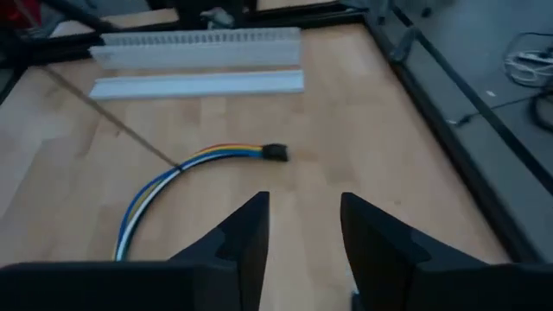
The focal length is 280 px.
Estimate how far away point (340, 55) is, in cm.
54.8
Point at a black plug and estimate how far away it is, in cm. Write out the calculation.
Position in the image: (275, 153)
Edges: (262, 152), (287, 152)
Span in pixels = 287 - 262 = 25 px
Real span ~ 3.5 cm
Depth = focal length * real span / span in pixels = 280 * 3.5 / 25 = 39.2 cm
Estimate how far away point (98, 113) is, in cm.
47.8
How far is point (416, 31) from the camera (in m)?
0.522
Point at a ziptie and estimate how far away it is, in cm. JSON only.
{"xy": [112, 121], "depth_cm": 46.4}
